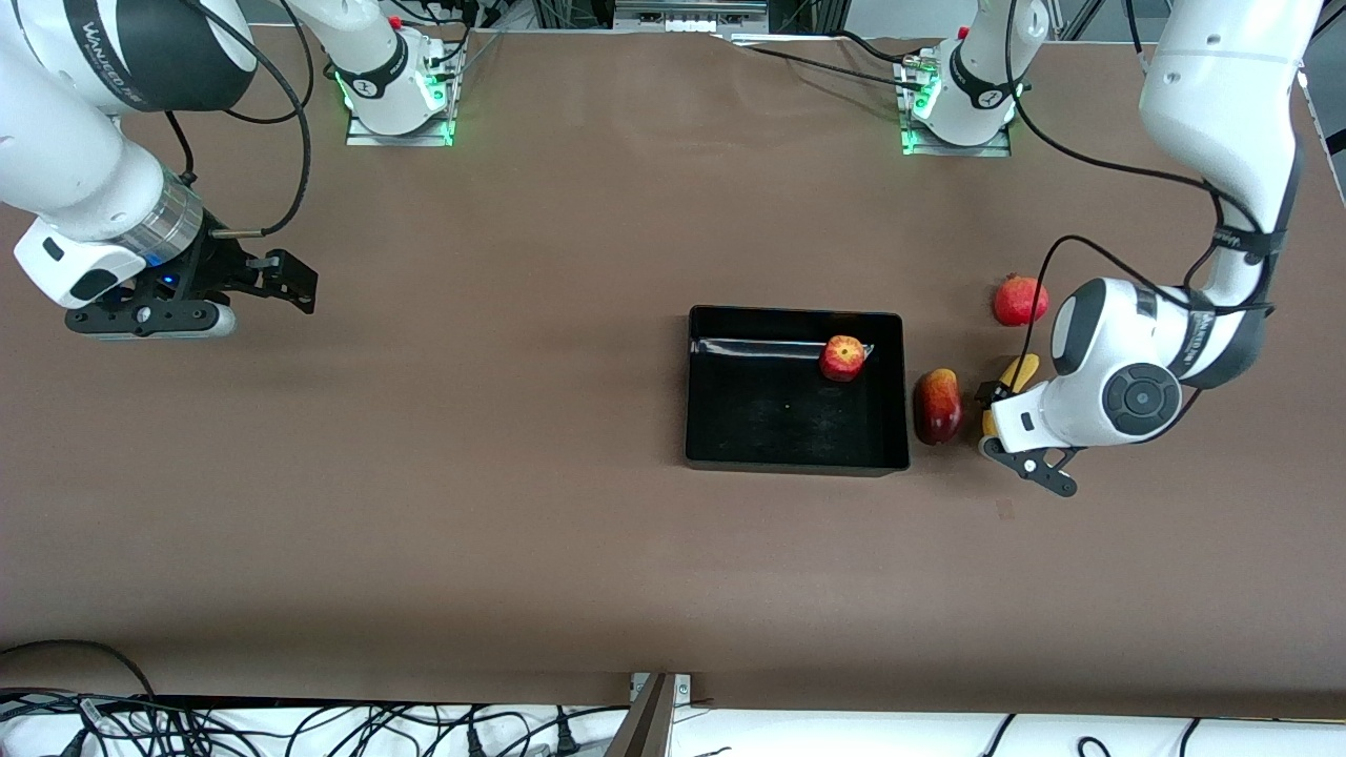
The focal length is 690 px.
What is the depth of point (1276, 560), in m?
1.021
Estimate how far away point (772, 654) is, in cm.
98.0
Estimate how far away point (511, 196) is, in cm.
122.0
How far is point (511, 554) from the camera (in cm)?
102.4
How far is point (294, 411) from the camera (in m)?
1.096
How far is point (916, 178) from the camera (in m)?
1.233
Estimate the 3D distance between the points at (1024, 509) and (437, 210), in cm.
108.6
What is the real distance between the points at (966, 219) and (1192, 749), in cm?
85.7
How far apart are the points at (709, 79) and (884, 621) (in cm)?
98.9
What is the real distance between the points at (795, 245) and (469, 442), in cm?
63.7
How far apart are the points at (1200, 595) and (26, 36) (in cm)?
143.1
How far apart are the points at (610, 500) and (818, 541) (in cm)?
32.0
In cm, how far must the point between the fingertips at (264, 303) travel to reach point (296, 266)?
10.3
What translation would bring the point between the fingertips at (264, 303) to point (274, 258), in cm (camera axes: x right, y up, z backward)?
6.5, 3.2, 9.3
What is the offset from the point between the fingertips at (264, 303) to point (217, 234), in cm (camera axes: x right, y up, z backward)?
3.8, 4.6, 13.4
